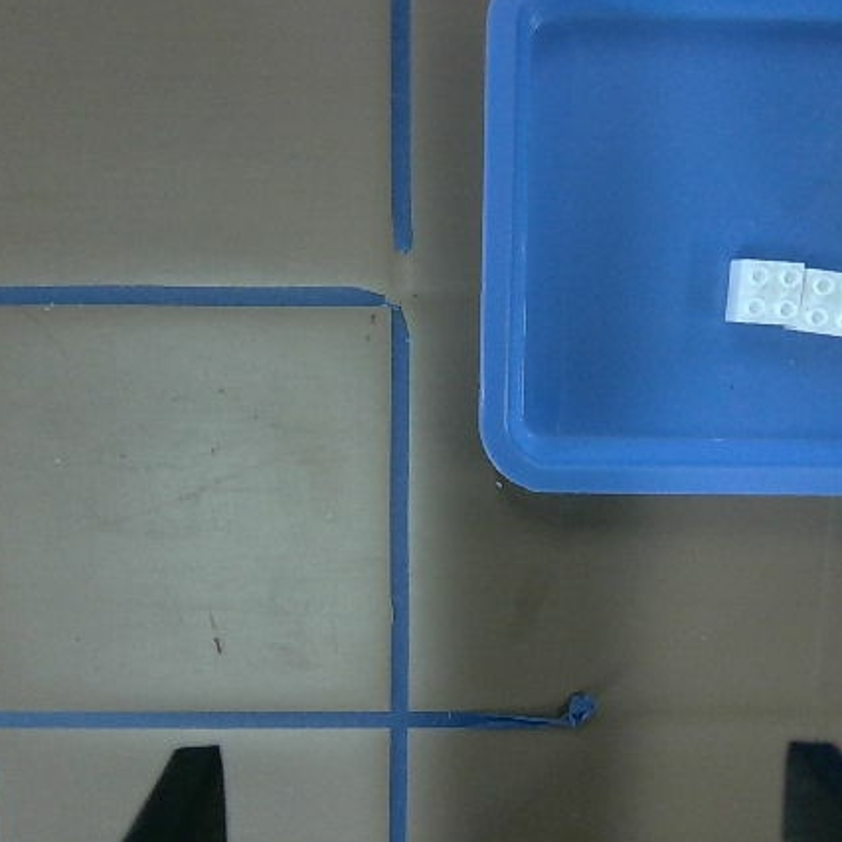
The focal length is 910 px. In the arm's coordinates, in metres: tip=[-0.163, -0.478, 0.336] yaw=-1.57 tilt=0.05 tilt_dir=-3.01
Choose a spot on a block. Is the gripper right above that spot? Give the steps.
Block: at (763, 287)
Going straight down, the gripper lands at: (457, 433)
Gap right in the picture ≈ 0.158 m
Gap up in the picture ≈ 0.078 m
Picture right, in the arm's axes = (cos(yaw), sin(yaw)) = (cos(-1.57), sin(-1.57)) = (0.001, -1.000)
Picture up, in the arm's axes = (-sin(yaw), cos(yaw)) = (1.000, 0.001)
Move = gap right × picture right + gap up × picture up = 0.158 × (0.001, -1.000) + 0.078 × (1.000, 0.001) = (0.078, -0.158) m
Target = tip + move = (-0.163, -0.478) + (0.078, -0.158) = (-0.085, -0.636) m
Distance to move = √(0.078² + (-0.158)²) = 0.176 m
Lined up (within 0.02 m)? 0.176 ≥ 0.02, so no
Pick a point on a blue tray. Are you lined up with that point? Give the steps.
Blue tray: at (831, 109)
Going straight down, the gripper lands at: (457, 433)
Gap right in the picture ≈ 0.196 m
Gap up in the picture ≈ 0.169 m
Picture right, in the arm's axes = (cos(yaw), sin(yaw)) = (cos(-1.57), sin(-1.57)) = (0.001, -1.000)
Picture up, in the arm's axes = (-sin(yaw), cos(yaw)) = (1.000, 0.001)
Move = gap right × picture right + gap up × picture up = 0.196 × (0.001, -1.000) + 0.169 × (1.000, 0.001) = (0.169, -0.196) m
Target = tip + move = (-0.163, -0.478) + (0.169, -0.196) = (0.006, -0.674) m
Distance to move = √(0.169² + (-0.196)²) = 0.259 m
Lined up (within 0.02 m)? 0.259 ≥ 0.02, so no
